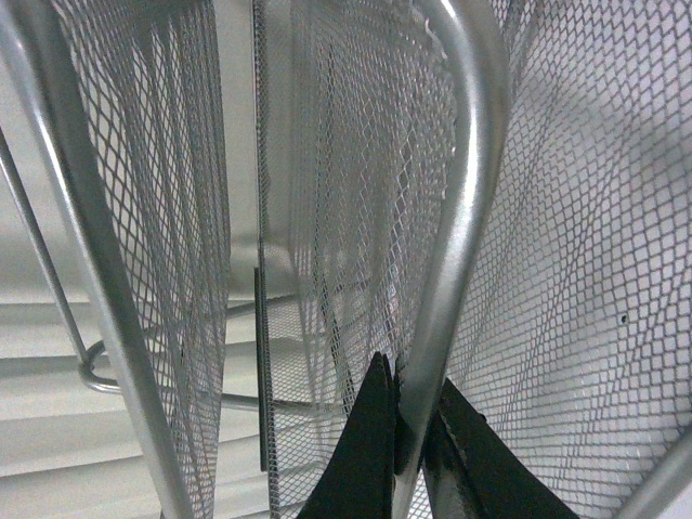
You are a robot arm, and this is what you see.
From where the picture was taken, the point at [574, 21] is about 5.2 inches away.
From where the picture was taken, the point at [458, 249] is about 2.6 inches away.
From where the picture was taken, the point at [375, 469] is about 2.6 inches away.
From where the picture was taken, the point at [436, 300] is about 2.8 inches away.
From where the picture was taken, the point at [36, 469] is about 20.2 inches away.
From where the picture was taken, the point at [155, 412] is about 3.4 inches away.
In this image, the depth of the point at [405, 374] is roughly 3.1 inches.
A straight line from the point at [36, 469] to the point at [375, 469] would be 24.6 inches long.
